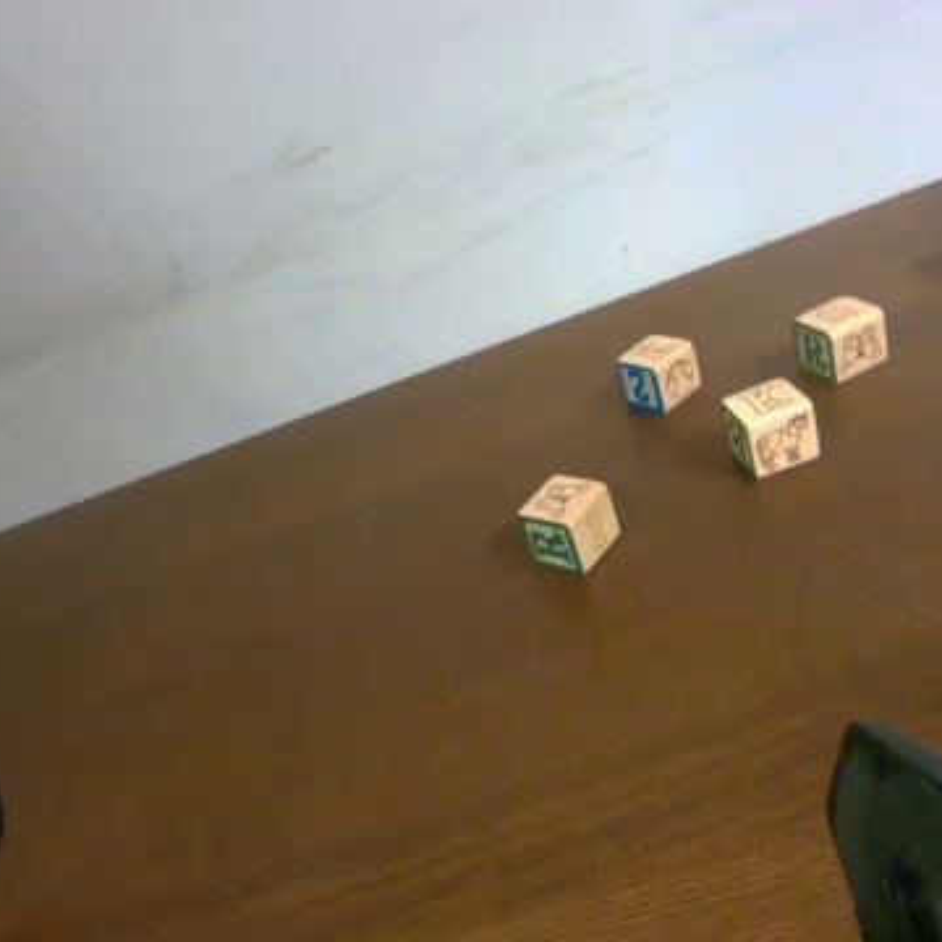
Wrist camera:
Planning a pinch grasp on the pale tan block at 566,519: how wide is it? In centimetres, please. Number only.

4.7

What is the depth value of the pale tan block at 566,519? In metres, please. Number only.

0.366

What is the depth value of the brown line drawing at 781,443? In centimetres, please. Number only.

38.1

